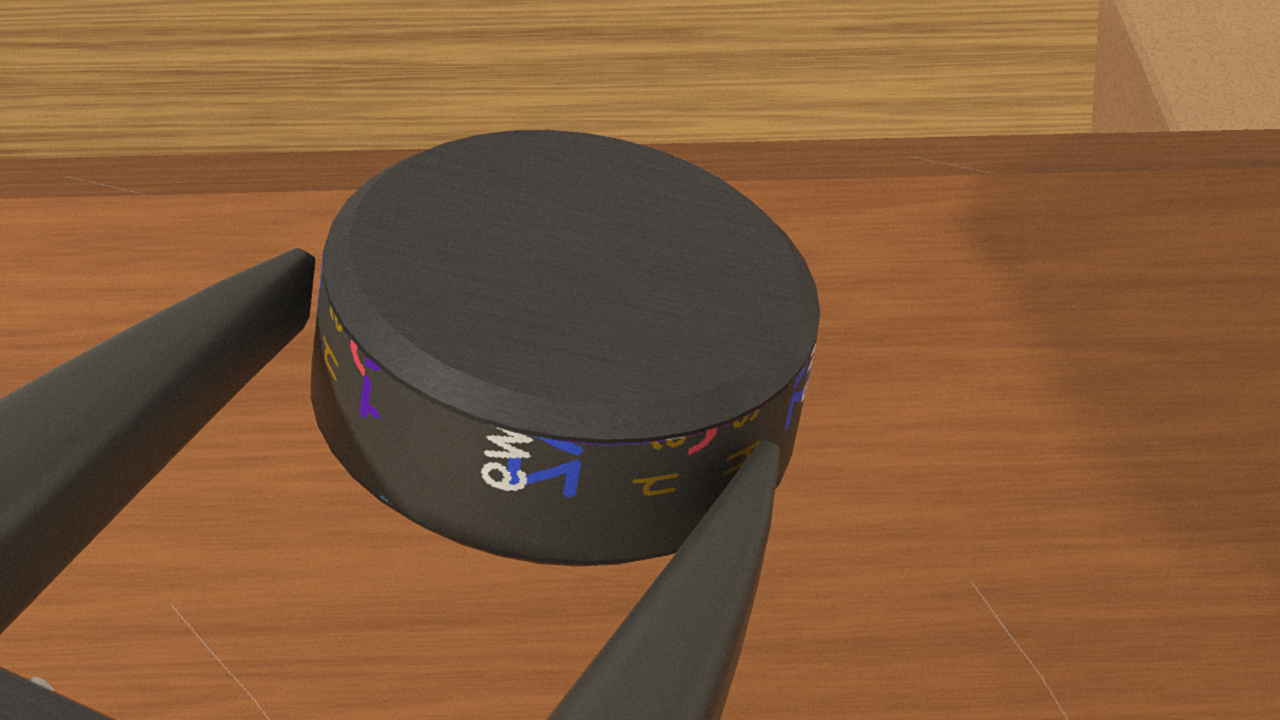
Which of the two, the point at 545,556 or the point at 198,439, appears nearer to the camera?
the point at 545,556

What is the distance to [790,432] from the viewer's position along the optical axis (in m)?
0.60

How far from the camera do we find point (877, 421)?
2.547ft

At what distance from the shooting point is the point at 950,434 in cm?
77.9

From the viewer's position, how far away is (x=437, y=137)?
132.93 inches

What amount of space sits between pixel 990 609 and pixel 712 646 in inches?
10.90

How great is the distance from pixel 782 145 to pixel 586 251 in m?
0.17

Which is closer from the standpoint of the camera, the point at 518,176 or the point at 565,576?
the point at 518,176

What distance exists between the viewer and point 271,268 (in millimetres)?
595

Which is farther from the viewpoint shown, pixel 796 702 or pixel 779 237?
pixel 796 702

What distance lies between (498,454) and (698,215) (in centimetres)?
6.7

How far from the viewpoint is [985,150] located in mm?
760

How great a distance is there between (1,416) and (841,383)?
0.27 metres

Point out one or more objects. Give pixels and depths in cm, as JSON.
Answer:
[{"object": "can", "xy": [557, 343], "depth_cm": 57.6}]

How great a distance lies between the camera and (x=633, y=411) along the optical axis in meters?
0.57

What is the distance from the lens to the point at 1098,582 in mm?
798

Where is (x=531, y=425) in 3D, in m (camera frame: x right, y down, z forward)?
(-0.017, 0.010, 0.564)

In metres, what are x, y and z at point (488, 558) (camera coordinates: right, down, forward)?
(-0.034, 0.044, 0.788)
